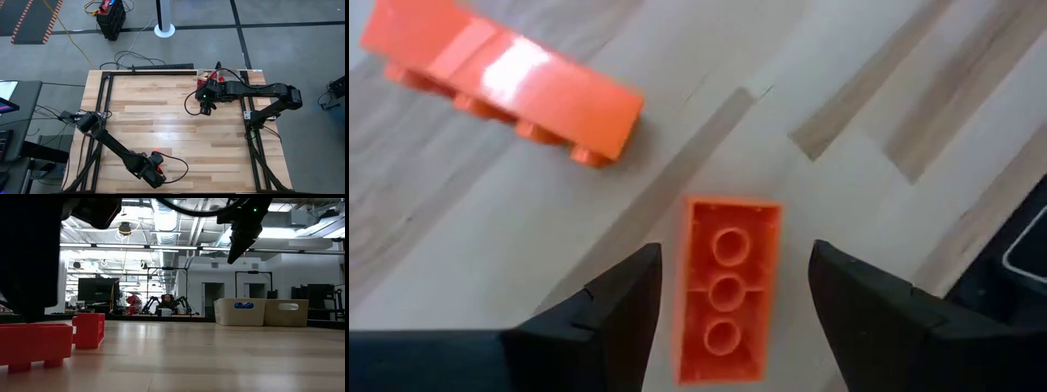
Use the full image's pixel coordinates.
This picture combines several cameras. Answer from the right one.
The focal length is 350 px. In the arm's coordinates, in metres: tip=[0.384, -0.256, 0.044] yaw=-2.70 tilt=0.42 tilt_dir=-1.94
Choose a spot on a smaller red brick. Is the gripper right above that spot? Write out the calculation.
Smaller red brick: pixel (726, 285)
Where the gripper would land: (724, 255)
Gap right in the image ≈ 0.001 m
Gap up in the image ≈ -0.010 m
Image right, in the arm's axes = (cos(yaw), sin(yaw)) = (cos(-2.70), sin(-2.70)) = (-0.904, -0.427)
Image up, in the arm's axes = (-sin(yaw), cos(yaw)) = (0.427, -0.904)
Move = gap right × image right + gap up × image up = 0.001 × (-0.904, -0.427) + (-0.010) × (0.427, -0.904) = (-0.005, 0.009) m
Goal = tip + move = (0.384, -0.256) + (-0.005, 0.009) = (0.379, -0.247) m
Length of the move = √((-0.005)² + 0.009²) = 0.010 m
Lined up (within 0.02 m)? 0.010 < 0.02, so yes
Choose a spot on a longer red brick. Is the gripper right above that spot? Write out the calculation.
Longer red brick: pixel (507, 80)
Where the gripper would land: (724, 255)
Gap right in the image ≈ -0.062 m
Gap up in the image ≈ 0.051 m
Image right, in the arm's axes = (cos(yaw), sin(yaw)) = (cos(-2.70), sin(-2.70)) = (-0.904, -0.427)
Image up, in the arm's axes = (-sin(yaw), cos(yaw)) = (0.427, -0.904)
Move = gap right × image right + gap up × image up = -0.062 × (-0.904, -0.427) + 0.051 × (0.427, -0.904) = (0.078, -0.020) m
Goal = tip + move = (0.384, -0.256) + (0.078, -0.020) = (0.462, -0.276) m
Length of the move = √(0.078² + (-0.020)²) = 0.081 m
Lined up (within 0.02 m)? 0.081 ≥ 0.02, so no
